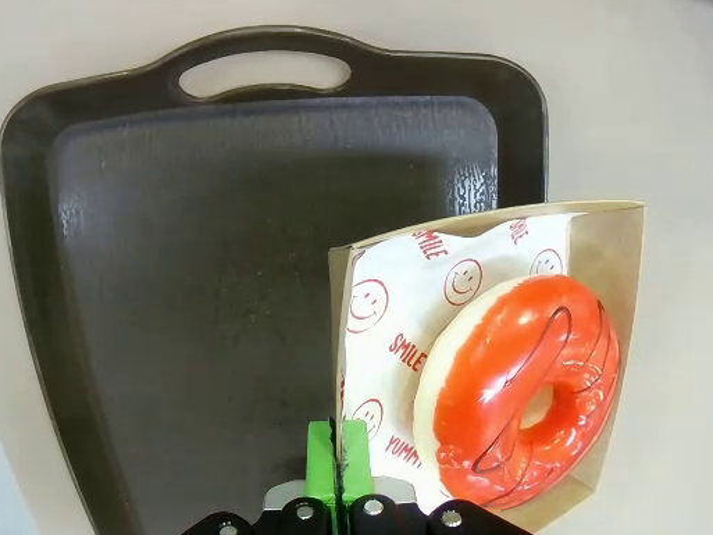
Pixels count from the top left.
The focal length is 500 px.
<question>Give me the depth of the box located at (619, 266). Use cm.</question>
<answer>The distance between the lens and the box located at (619, 266) is 18.8 centimetres.</answer>
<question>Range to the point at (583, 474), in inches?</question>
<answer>The point at (583, 474) has a depth from the camera of 8.2 inches.</answer>
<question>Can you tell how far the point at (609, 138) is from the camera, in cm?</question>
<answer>From where the picture was taken, the point at (609, 138) is about 28.9 centimetres away.</answer>
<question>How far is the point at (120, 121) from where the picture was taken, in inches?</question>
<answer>The point at (120, 121) appears at a camera distance of 9.5 inches.</answer>
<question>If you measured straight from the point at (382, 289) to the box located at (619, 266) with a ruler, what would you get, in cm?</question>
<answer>The box located at (619, 266) lies at a distance from the point at (382, 289) of about 10.7 centimetres.</answer>
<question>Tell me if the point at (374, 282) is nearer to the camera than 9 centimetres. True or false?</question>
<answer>False.</answer>
